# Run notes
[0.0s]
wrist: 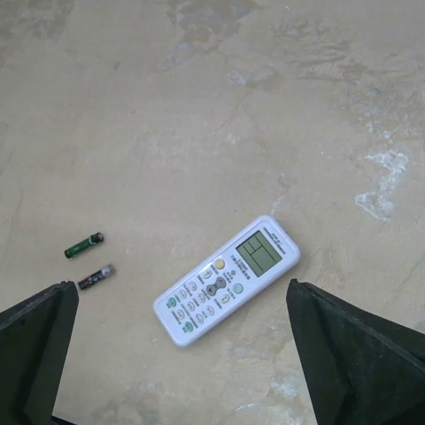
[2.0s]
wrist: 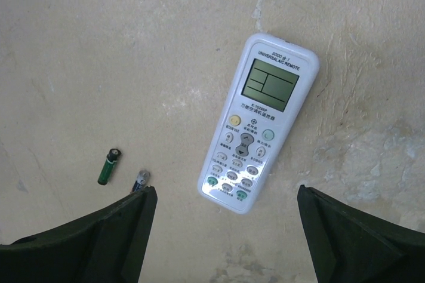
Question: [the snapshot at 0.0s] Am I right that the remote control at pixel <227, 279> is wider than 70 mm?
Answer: nope

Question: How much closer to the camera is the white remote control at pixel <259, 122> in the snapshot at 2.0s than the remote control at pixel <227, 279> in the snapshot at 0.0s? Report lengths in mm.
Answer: 143 mm

